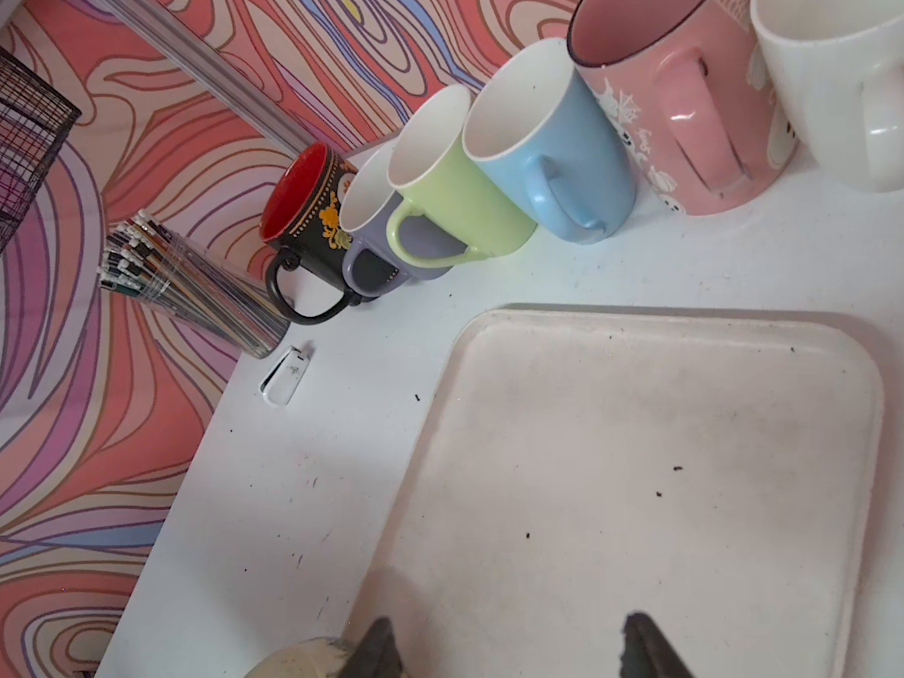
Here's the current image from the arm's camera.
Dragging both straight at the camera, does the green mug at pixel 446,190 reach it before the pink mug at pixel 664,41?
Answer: No
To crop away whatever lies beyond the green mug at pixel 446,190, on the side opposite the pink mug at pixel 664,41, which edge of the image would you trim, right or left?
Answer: Left
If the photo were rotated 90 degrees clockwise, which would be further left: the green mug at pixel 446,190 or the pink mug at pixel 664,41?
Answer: The green mug
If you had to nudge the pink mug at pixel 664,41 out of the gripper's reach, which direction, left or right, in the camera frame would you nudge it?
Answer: Right
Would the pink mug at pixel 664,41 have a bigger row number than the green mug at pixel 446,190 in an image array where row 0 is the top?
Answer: No
